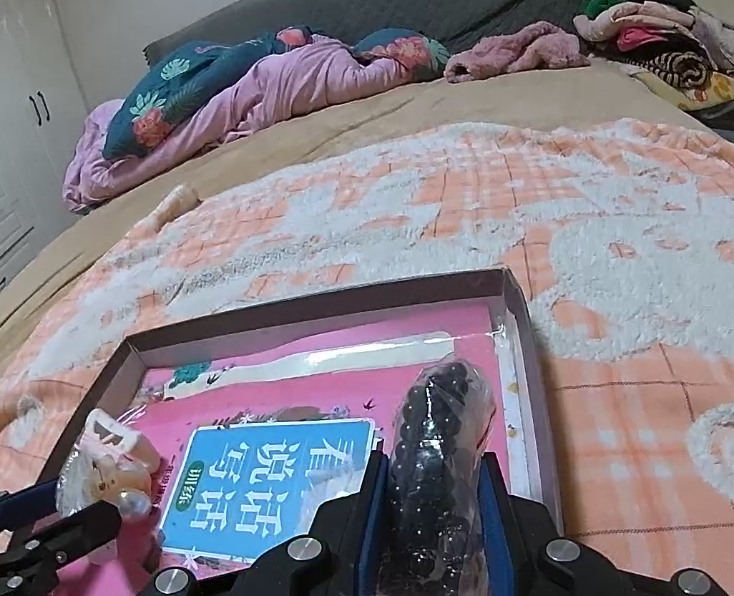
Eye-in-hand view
Depth estimate for pixel (410,287), please.
Answer:
26.6 centimeters
Need the closer of pixel (629,238) and pixel (576,480) to the camera.
Answer:
pixel (576,480)
closer one? pixel (565,385) / pixel (195,386)
Answer:
pixel (565,385)
What is the depth value of pixel (302,340)?
Answer:
29.4 centimeters
